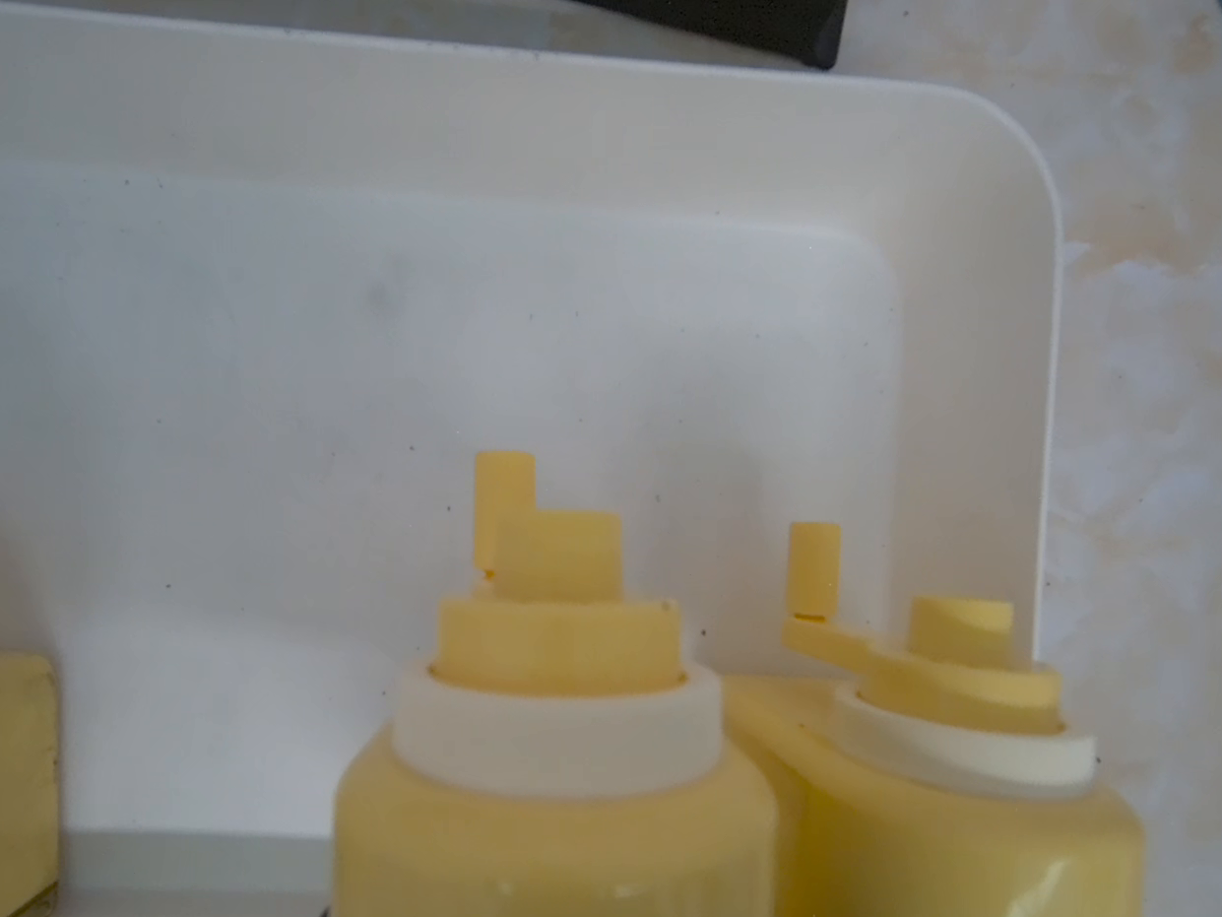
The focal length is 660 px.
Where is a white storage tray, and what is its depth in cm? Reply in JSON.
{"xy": [168, 286], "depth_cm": 15.5}
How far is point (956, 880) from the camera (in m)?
0.083
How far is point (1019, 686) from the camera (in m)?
0.091
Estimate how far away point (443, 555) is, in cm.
15.9
